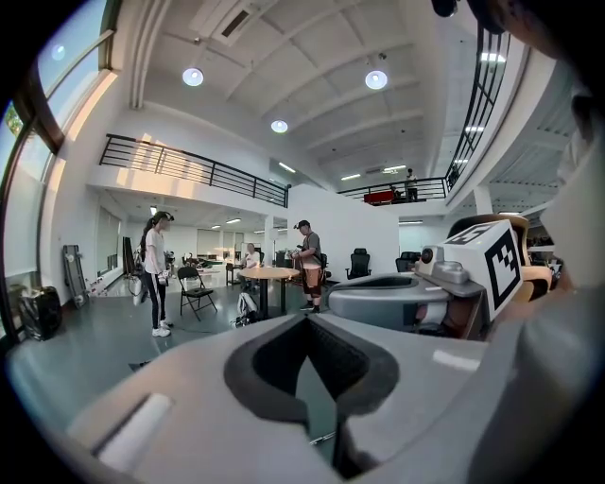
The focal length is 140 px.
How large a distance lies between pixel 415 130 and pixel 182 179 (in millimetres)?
8785

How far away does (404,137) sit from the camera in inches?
189.96

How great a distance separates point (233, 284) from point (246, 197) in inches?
113.88

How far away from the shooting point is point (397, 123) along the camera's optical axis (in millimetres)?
4241

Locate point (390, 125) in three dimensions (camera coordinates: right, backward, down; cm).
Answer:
(362.0, -442.5, -496.9)

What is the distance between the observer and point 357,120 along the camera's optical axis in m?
4.603

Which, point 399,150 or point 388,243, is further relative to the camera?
point 399,150

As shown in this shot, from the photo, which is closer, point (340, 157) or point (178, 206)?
point (178, 206)

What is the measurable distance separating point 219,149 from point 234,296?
14.710 ft

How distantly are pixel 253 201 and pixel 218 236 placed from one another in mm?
4063

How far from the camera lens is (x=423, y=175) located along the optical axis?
616.1cm

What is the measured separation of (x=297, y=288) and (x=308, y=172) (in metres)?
5.851

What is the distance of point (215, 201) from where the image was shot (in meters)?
3.679

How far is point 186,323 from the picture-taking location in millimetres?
1609

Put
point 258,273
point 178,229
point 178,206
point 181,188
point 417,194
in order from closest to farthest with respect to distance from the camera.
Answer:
point 258,273, point 181,188, point 178,206, point 417,194, point 178,229

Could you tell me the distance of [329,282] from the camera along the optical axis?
459.0cm

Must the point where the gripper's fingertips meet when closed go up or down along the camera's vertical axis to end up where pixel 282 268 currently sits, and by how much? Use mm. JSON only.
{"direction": "down", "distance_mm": 448}

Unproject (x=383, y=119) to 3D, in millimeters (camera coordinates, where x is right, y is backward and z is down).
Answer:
(3185, -4258, -5023)

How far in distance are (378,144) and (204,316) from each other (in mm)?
8683

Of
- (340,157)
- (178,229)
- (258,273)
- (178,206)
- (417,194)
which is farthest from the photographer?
(340,157)

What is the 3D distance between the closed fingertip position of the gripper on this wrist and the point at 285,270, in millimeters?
2426

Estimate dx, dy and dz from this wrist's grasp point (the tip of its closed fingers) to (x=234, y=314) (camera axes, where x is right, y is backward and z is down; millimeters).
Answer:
(-1220, -2075, 1186)

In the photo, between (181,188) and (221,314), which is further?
(181,188)

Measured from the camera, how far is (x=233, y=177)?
425.7cm

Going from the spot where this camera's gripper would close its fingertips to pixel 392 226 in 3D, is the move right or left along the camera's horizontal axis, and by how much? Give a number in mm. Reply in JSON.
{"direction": "right", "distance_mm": 2460}

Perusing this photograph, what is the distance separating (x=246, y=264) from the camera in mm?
3889

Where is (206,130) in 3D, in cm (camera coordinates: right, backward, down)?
(-309.7, -327.0, -355.0)
